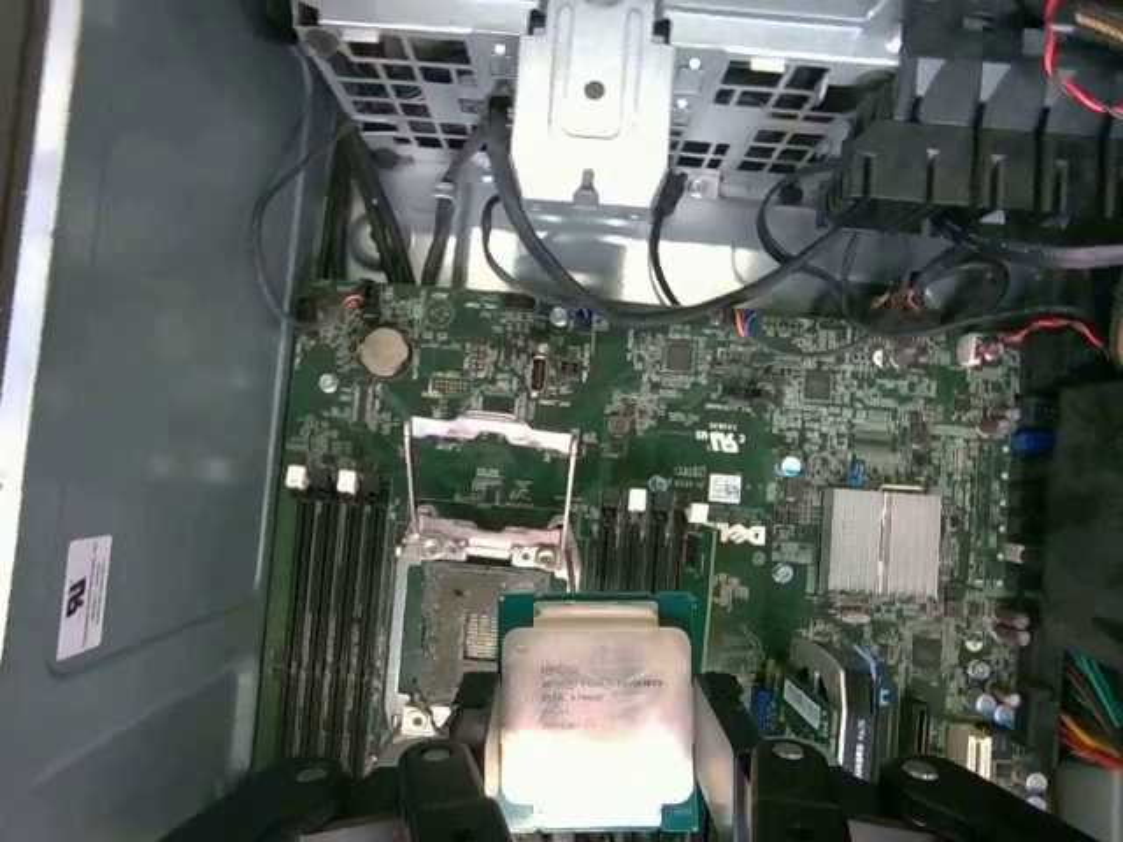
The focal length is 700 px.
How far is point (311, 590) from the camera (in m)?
0.287
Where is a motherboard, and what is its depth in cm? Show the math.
Location: (801, 486)
Endpoints: (274, 526), (1004, 543)
Size in the image = √((1004 - 274)² + (543 - 526)²) = 730 px
Actual size ≈ 30.2 cm
Depth = focal length × actual size / size in the image = 700 × 30.2 / 730 = 29.0 cm
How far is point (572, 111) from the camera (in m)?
0.213
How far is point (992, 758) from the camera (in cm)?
27.6
